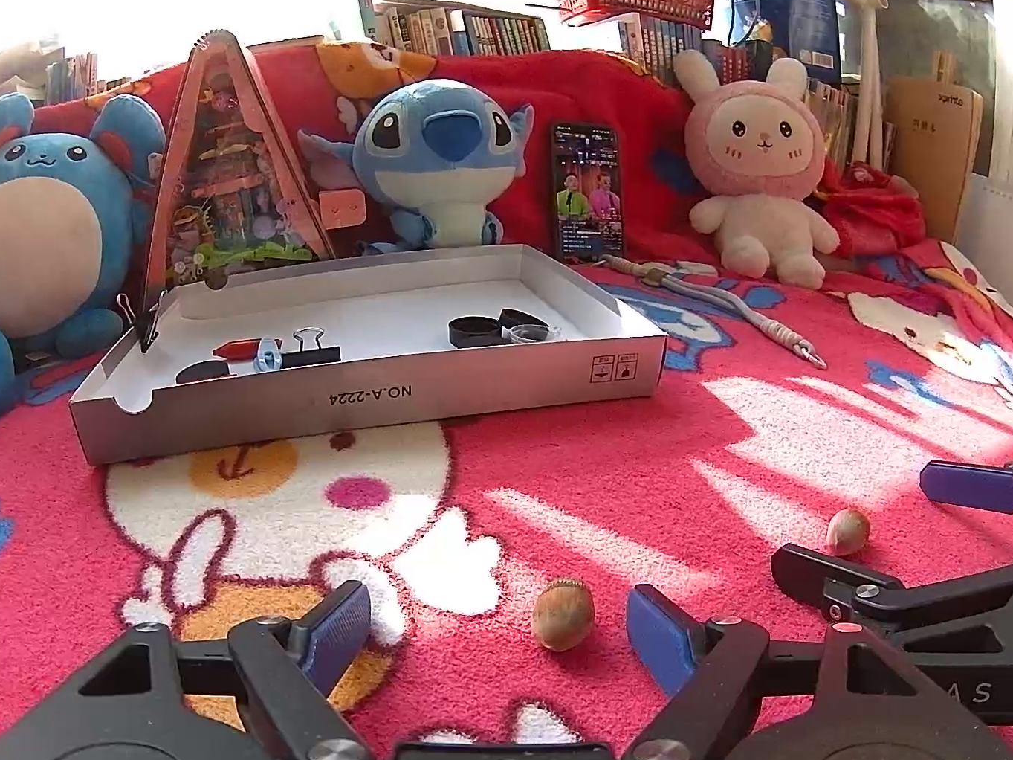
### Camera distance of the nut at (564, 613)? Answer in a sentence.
From where the picture was taken, the nut at (564, 613) is about 14.8 cm away.

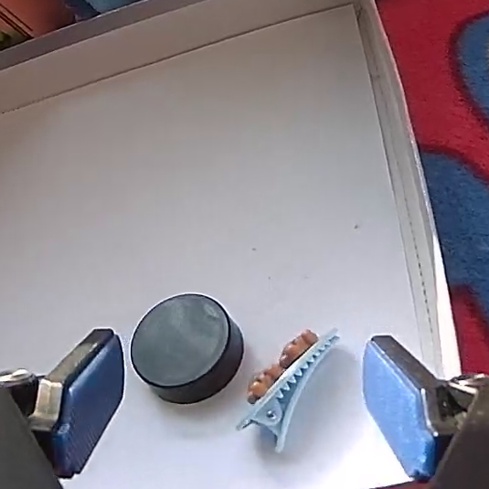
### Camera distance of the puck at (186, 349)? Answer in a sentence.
From where the picture was taken, the puck at (186, 349) is about 19.6 cm away.

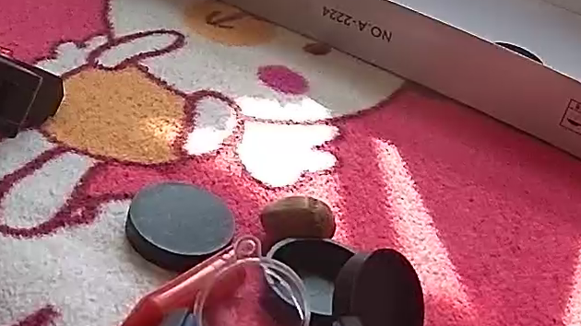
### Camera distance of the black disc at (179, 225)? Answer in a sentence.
From where the picture was taken, the black disc at (179, 225) is about 20.5 cm away.

